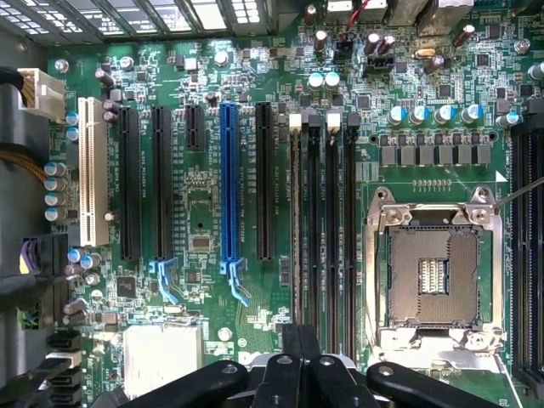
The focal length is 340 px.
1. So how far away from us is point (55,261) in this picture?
approximately 19.6 cm
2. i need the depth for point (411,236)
approximately 19.1 cm
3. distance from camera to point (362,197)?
approximately 19.5 cm
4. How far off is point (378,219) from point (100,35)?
approximately 19.7 cm
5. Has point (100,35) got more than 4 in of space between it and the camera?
yes
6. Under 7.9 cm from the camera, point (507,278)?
no
